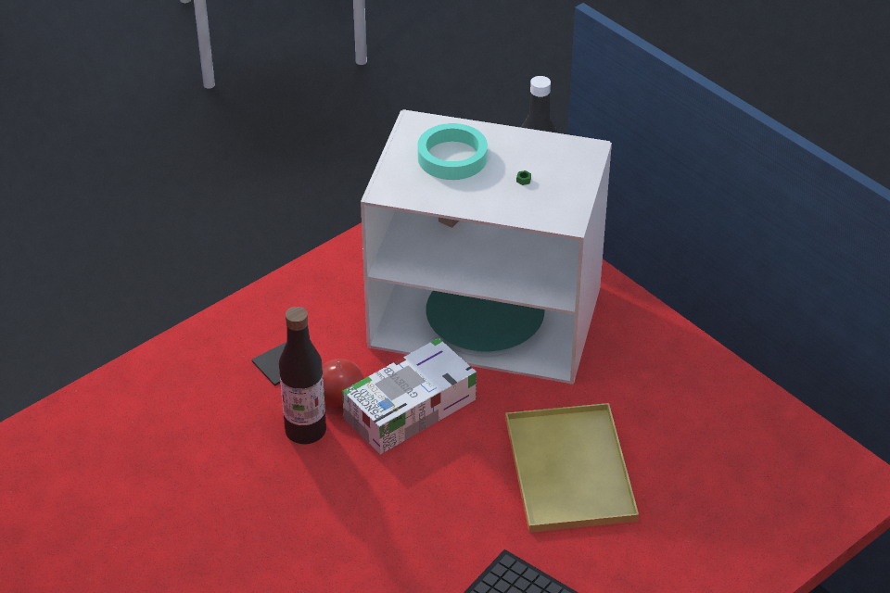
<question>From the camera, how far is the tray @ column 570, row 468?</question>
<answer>2.53 m</answer>
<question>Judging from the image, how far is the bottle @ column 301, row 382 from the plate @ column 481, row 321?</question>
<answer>0.37 m</answer>
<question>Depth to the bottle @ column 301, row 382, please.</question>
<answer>2.48 m</answer>
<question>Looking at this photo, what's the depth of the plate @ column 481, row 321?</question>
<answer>2.73 m</answer>
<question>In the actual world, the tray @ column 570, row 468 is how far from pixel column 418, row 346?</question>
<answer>0.33 m</answer>
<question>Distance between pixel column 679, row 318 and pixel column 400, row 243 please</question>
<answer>0.45 m</answer>
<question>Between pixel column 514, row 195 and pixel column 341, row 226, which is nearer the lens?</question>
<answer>Pixel column 514, row 195</answer>
